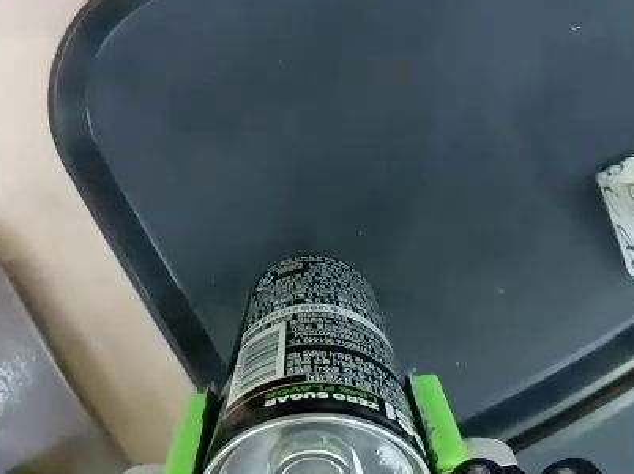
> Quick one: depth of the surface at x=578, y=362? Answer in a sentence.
Seen from the camera, the surface at x=578, y=362 lies at a depth of 0.27 m.
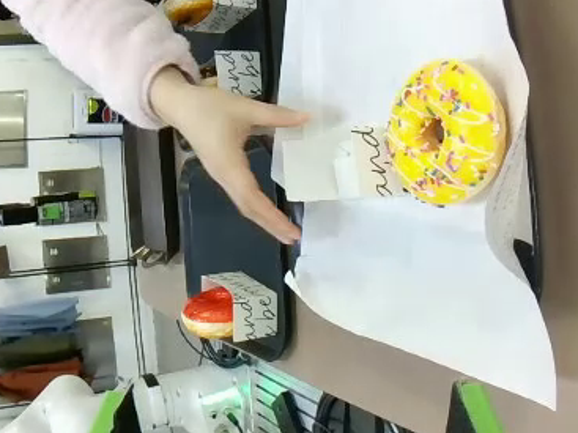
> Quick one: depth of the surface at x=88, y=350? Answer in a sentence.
Seen from the camera, the surface at x=88, y=350 lies at a depth of 3.84 m.
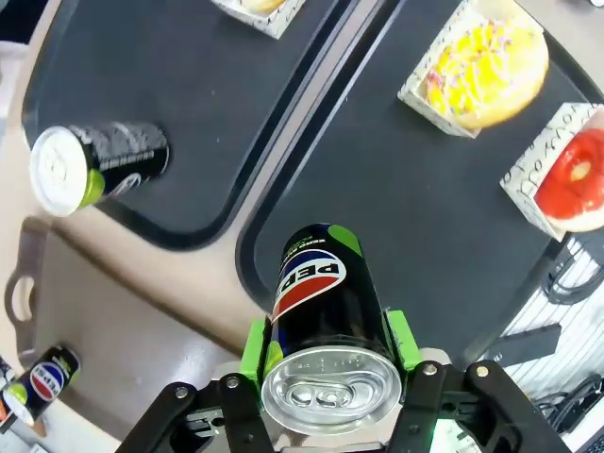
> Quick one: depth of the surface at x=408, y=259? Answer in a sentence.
Seen from the camera, the surface at x=408, y=259 lies at a depth of 0.29 m.
